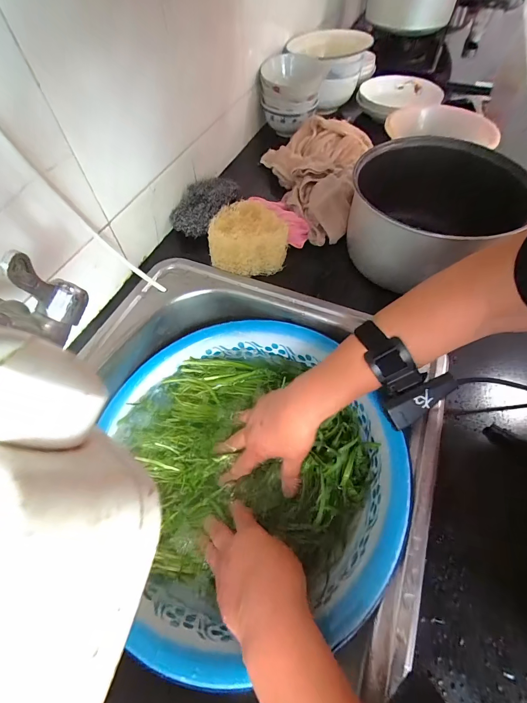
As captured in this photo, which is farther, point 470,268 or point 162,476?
point 162,476

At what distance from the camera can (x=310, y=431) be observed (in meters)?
0.314

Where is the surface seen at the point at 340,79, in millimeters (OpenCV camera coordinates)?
(157, -550, 619)

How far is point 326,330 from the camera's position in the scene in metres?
0.403

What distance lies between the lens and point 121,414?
398mm

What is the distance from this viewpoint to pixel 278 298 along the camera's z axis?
409 millimetres

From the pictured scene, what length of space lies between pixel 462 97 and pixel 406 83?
125 millimetres

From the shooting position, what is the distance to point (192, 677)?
23.8 centimetres

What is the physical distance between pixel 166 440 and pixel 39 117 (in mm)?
355

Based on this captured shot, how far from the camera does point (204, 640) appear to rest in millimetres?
266

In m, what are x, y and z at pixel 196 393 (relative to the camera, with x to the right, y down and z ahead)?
(-0.096, 0.059, 0.433)

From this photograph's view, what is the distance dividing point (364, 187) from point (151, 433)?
486 millimetres

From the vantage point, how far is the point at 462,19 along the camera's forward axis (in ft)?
3.722

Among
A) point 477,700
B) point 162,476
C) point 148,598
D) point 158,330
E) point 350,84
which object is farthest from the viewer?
point 350,84

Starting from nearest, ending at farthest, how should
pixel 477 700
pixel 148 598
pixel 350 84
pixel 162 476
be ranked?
pixel 477 700 → pixel 148 598 → pixel 162 476 → pixel 350 84

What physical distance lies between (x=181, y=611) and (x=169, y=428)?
0.633 feet

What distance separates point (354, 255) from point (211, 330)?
0.224m

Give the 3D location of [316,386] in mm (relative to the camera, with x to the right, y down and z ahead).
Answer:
(53, 35, 308)

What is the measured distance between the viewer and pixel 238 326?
43.3 centimetres

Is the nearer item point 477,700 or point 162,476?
point 477,700

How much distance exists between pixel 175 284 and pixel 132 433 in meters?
0.210

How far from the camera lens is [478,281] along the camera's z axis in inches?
9.75

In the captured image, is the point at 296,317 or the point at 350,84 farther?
the point at 350,84
